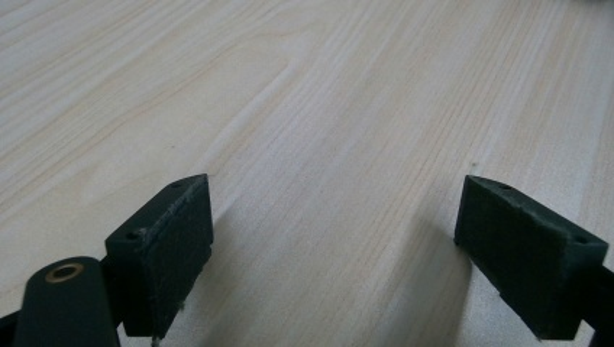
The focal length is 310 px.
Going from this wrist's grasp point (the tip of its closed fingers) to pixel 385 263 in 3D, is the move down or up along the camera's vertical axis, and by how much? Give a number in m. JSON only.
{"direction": "down", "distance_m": 0.022}

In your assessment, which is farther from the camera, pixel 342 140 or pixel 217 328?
pixel 342 140

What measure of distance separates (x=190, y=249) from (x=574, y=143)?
14.1cm

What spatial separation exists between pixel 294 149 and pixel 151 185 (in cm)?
5.3

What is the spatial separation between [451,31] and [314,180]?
10.5 cm

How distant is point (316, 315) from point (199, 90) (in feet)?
0.324

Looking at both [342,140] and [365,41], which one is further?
[365,41]

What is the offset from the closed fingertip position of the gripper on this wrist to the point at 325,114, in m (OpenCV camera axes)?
(-0.003, -0.030, 0.013)

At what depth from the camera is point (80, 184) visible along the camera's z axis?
11.0cm

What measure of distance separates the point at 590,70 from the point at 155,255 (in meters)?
0.183

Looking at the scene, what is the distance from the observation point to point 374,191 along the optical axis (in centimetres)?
10.9

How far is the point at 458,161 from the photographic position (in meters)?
0.115

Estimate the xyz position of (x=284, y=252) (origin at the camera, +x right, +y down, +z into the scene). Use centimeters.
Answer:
(-0.7, 2.5, 9.9)

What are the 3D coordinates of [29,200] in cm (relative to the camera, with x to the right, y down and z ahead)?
(-9.5, 0.9, 10.7)

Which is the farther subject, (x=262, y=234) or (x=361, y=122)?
(x=361, y=122)

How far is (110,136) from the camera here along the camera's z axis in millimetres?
120

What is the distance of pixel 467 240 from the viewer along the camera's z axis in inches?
3.69

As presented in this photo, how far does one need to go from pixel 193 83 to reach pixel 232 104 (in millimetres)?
22

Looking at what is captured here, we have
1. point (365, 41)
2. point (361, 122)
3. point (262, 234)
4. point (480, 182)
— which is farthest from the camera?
point (365, 41)

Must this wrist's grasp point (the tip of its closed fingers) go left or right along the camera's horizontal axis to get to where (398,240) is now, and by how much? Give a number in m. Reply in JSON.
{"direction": "right", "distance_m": 0.019}

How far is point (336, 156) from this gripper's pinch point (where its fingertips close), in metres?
0.013

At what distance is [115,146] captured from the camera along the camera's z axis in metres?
0.118

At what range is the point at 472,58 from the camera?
0.141 metres

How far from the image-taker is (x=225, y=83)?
0.133 meters

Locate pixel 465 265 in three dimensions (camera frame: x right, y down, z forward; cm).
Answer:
(5.0, 2.9, 9.7)

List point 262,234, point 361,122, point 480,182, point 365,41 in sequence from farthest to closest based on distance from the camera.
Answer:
point 365,41, point 361,122, point 262,234, point 480,182

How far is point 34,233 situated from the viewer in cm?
10.2
